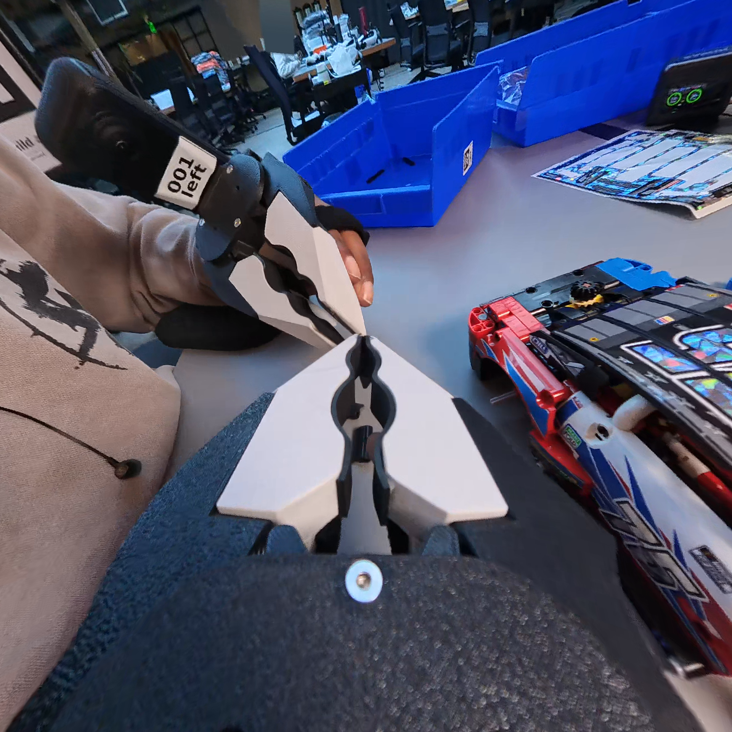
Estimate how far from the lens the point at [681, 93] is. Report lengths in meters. 0.376
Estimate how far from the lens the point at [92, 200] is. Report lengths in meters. 0.337
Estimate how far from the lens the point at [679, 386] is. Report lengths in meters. 0.112
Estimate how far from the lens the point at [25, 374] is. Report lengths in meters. 0.191
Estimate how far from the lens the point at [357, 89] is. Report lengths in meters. 2.164
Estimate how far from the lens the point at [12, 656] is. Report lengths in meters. 0.136
